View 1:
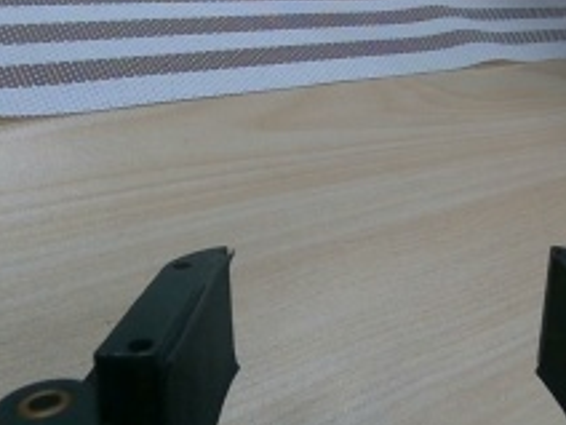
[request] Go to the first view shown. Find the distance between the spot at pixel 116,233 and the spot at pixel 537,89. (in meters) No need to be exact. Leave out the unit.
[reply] 0.21
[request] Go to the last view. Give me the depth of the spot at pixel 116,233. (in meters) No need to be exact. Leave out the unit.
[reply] 0.16
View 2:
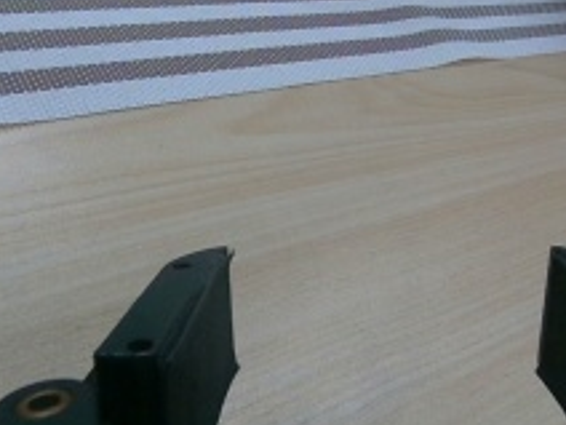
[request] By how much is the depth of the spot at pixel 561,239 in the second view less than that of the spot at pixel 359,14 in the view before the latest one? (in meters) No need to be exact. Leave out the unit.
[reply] 0.07
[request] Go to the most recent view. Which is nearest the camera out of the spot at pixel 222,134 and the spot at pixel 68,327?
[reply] spot at pixel 68,327
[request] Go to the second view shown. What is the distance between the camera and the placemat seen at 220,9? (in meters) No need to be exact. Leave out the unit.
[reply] 0.26
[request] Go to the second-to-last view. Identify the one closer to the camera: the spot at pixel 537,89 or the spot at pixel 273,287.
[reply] spot at pixel 273,287
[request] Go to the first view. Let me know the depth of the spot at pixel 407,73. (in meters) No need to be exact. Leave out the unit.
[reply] 0.25
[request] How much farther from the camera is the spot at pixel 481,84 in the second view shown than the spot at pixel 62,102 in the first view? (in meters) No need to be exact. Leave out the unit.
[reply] 0.08
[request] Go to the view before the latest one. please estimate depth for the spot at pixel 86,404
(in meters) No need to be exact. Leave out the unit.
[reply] 0.07
